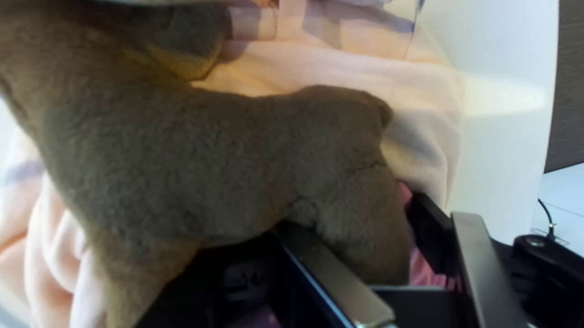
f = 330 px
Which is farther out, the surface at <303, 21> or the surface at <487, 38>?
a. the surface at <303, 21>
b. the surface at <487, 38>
b
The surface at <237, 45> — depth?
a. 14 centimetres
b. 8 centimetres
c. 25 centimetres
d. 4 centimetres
a
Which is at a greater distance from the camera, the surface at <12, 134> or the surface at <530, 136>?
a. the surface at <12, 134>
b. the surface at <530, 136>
b
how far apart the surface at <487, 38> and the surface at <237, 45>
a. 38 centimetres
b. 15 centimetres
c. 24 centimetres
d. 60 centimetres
b
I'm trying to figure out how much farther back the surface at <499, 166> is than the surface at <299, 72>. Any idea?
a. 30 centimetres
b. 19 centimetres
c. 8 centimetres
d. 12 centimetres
c
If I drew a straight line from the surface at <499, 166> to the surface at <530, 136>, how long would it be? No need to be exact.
3 centimetres
